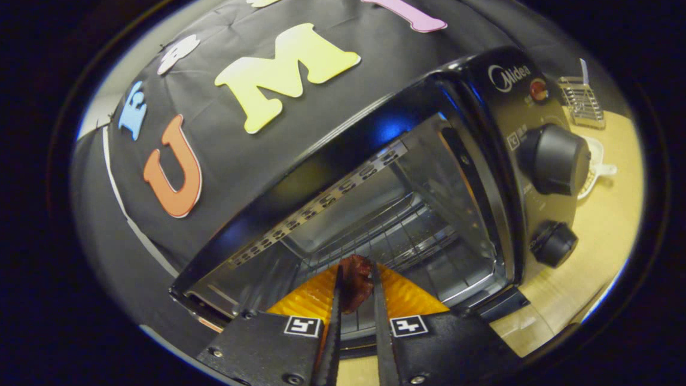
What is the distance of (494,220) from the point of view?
8.0cm

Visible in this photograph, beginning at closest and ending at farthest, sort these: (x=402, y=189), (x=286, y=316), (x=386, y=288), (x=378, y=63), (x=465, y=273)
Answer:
(x=286, y=316) < (x=386, y=288) < (x=465, y=273) < (x=402, y=189) < (x=378, y=63)

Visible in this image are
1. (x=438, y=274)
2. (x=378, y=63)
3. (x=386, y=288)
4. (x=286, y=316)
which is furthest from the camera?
(x=378, y=63)

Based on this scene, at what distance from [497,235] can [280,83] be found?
0.511 m

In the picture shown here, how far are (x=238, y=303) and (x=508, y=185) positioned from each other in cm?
25.4

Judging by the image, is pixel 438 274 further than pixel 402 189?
No

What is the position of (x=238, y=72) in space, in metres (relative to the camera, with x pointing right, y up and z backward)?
(-0.304, 0.382, -0.368)

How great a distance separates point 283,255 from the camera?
0.292m

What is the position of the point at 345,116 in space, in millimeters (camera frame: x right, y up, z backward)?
(4, 190, -388)

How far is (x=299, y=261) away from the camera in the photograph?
0.311m

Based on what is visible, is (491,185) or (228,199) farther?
(228,199)

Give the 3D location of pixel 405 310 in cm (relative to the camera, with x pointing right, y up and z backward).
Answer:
(2.8, -6.5, -7.2)

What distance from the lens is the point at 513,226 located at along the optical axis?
0.067 meters

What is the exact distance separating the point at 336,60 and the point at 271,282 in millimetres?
535

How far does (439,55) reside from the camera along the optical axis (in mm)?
335

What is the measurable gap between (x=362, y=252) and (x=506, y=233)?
0.672ft

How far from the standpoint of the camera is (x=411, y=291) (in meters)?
0.089

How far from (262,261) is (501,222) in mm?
278

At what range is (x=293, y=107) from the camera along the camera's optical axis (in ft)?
1.280

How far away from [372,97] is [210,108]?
444 millimetres

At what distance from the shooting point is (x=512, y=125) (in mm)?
45

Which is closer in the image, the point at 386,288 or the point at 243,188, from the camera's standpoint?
the point at 386,288

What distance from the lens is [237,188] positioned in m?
0.425
